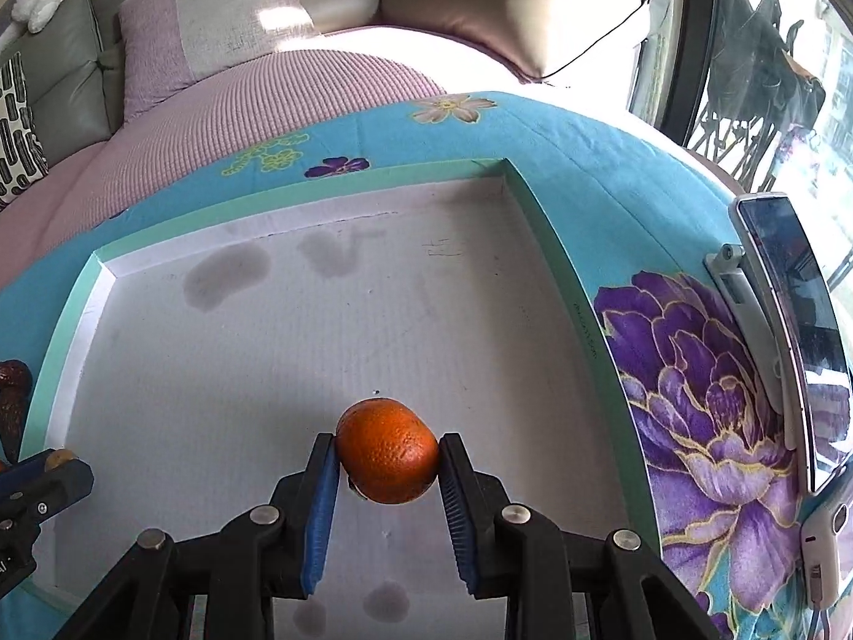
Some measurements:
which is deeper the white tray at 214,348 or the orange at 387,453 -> That would be the white tray.
